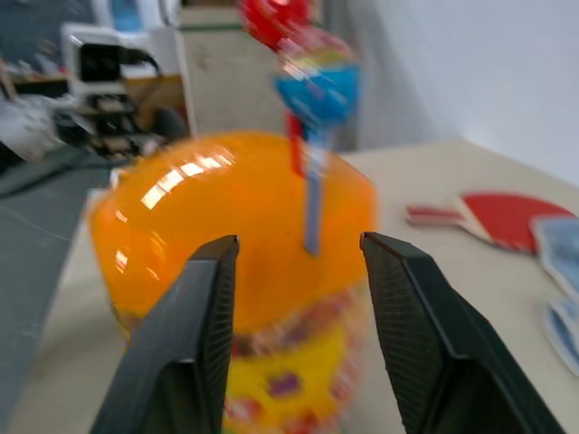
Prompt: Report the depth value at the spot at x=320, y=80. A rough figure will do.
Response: Close to 10 cm.

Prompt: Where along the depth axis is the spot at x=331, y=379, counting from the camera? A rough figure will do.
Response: About 17 cm.

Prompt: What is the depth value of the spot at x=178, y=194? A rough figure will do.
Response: Roughly 16 cm from the viewpoint.

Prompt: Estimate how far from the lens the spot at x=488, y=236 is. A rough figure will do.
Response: About 46 cm.

